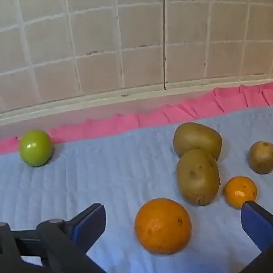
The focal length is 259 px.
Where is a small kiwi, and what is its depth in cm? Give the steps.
Pixel: (263, 157)
Edge pixels: (263, 141), (263, 174)
Size in pixels = 174 - 141 = 33 px
Actual size ≈ 4.4 cm
Depth = focal length * actual size / size in pixels = 259 * 4.4 / 33 = 34.5 cm
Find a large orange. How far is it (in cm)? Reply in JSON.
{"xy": [163, 226], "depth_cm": 23.3}
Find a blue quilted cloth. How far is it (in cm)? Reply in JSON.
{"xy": [110, 172], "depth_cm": 33.6}
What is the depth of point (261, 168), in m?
0.333
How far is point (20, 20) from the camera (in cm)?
30.5
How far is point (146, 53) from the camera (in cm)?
40.7
